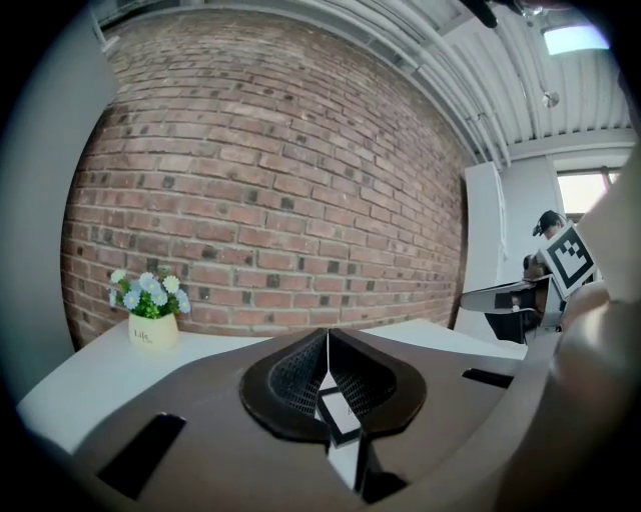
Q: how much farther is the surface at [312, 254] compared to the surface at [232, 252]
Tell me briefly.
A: 9.6 cm behind.
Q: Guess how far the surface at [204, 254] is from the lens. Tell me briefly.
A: Roughly 34.5 cm from the viewpoint.
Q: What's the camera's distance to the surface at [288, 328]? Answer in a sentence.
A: It's about 44.7 cm away.
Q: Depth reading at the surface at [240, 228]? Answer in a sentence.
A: The camera is 38.1 cm from the surface at [240, 228].
